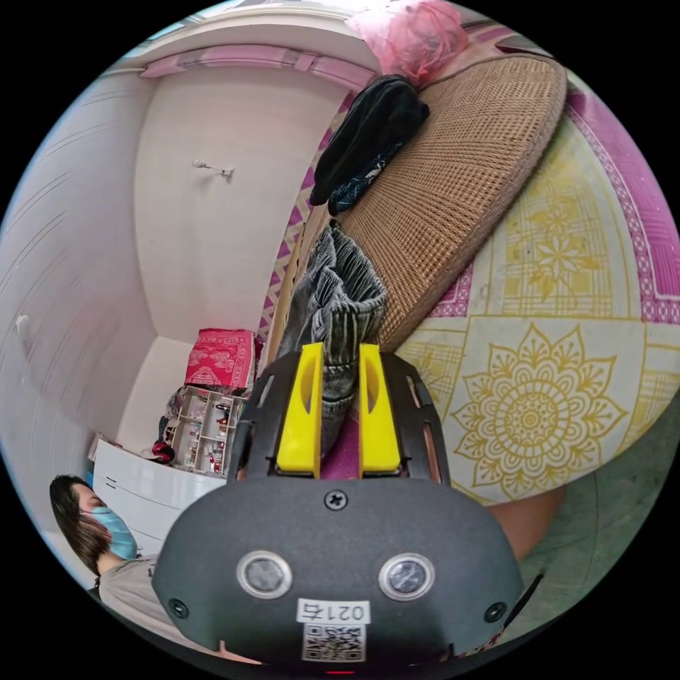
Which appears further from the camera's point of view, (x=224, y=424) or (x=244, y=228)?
(x=224, y=424)

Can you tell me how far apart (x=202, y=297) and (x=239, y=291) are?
2.176 feet

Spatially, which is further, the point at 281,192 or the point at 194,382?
the point at 194,382

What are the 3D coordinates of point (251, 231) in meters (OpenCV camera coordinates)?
(-1.072, -1.331, 1.976)

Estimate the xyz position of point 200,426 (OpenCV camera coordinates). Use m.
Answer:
(-2.327, 1.290, 2.606)

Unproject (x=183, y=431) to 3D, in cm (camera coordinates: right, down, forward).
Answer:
(-258.9, 136.4, 244.1)

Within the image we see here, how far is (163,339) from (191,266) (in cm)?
206.9

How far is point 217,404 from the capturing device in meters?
2.874

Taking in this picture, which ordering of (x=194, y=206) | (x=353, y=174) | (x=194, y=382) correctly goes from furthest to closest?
(x=194, y=382)
(x=194, y=206)
(x=353, y=174)

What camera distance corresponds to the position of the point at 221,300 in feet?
8.854

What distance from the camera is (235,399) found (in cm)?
302.7

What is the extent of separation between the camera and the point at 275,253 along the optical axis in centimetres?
223.2

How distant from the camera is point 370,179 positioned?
0.338 metres

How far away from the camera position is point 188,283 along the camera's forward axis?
2359mm

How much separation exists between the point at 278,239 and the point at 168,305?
2311 mm

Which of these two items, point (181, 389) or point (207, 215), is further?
point (181, 389)

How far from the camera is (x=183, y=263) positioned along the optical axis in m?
2.092

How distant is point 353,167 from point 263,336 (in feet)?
11.098

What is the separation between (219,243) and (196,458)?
3028 millimetres

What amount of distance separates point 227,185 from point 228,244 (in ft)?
2.429

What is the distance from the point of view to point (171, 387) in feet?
8.929

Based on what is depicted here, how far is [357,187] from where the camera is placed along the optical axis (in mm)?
363

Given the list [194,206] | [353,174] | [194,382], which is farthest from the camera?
[194,382]
